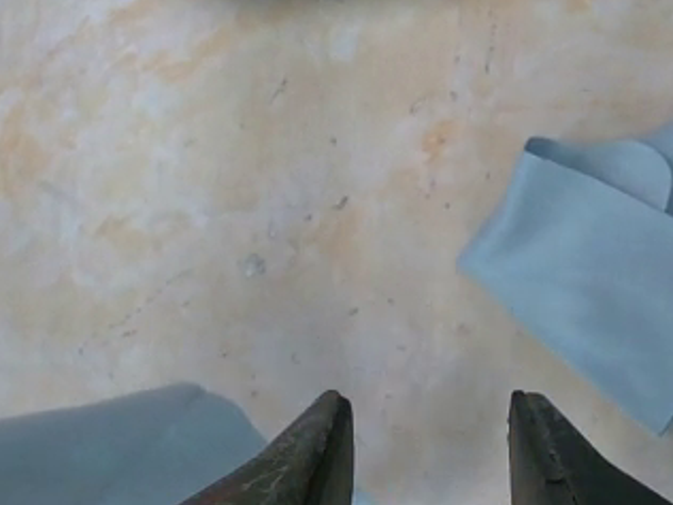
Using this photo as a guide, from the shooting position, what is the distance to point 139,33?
0.366 metres

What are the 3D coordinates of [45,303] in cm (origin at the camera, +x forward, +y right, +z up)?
(37.9, -12.4, -2.3)

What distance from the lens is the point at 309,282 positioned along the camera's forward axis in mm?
295

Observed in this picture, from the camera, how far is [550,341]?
226 millimetres

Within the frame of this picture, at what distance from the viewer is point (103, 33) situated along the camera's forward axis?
38.0 cm

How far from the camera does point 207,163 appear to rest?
0.332 m

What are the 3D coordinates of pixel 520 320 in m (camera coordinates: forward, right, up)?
(0.232, 0.052, -0.019)

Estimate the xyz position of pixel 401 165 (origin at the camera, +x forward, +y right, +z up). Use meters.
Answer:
(0.278, 0.022, 0.029)

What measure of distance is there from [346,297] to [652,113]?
0.381 feet

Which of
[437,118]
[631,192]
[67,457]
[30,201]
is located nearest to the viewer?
[67,457]

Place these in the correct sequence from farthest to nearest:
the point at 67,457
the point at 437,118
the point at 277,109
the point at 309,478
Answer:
the point at 277,109
the point at 437,118
the point at 67,457
the point at 309,478

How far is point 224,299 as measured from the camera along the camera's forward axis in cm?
31.7

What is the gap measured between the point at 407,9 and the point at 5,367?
24.0cm

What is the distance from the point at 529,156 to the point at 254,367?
0.135 m

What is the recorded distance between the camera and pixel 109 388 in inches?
13.70

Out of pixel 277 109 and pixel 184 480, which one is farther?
pixel 277 109

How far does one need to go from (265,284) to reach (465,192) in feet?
0.278

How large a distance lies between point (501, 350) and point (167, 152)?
6.57 inches

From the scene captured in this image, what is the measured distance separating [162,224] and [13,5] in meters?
0.156

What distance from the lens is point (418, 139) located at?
0.276m

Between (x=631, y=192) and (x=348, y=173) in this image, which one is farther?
(x=348, y=173)

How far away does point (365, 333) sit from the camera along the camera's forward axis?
27.8 cm

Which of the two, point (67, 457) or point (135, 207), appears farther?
point (135, 207)
